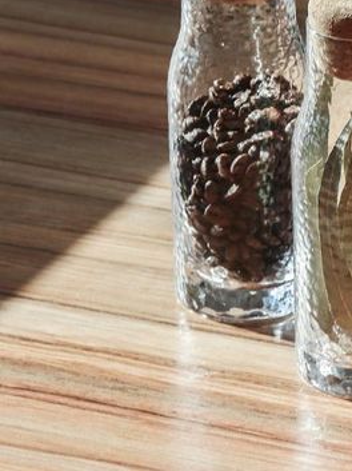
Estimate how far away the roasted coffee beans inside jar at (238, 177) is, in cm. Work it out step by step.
Opposite edges: (257, 74), (244, 282)
Real size: about 10.4 cm
Size in the image = sqrt((257 - 244)^2 + (282 - 74)^2) = 208 px
Focal length: about 2650 px
Depth = focal length * real size / size in the image = 2650 * 10.4 / 208 = 132.5 cm
